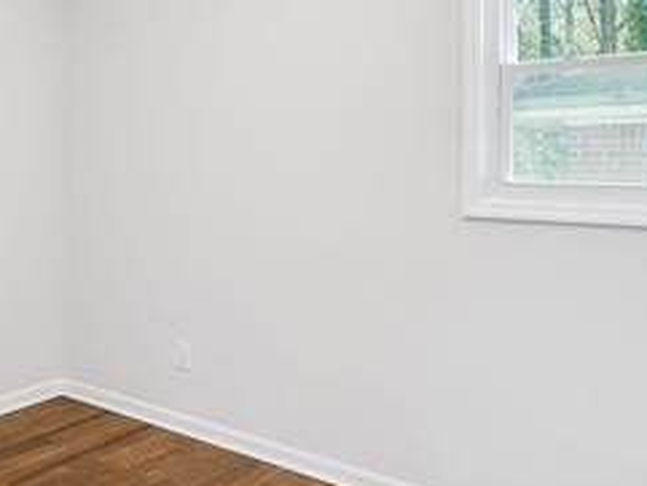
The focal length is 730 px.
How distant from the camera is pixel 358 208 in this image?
9.82 ft

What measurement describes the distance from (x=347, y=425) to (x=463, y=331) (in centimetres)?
63

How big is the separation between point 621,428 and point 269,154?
62.2 inches

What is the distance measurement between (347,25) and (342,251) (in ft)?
2.96

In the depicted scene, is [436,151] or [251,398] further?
[251,398]

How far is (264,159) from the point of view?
319cm

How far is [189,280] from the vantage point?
11.4 feet

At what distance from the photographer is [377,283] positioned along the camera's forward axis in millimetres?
2986

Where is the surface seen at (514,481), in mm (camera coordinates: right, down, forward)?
(605, 799, 2807)

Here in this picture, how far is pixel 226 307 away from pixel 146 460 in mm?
743

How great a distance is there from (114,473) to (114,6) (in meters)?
2.24

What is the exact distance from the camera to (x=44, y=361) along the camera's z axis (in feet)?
12.5

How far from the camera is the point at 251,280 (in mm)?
3291

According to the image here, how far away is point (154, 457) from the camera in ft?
10.5

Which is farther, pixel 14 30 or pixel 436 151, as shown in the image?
pixel 14 30

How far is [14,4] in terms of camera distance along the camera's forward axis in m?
3.44

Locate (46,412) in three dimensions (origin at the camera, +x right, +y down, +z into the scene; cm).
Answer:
(-142, 86, 362)

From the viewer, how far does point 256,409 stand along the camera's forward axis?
3.33 meters

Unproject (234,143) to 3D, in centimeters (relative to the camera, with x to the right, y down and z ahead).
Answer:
(-42, -45, 327)

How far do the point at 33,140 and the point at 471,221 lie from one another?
225 centimetres

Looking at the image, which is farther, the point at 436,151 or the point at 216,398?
the point at 216,398
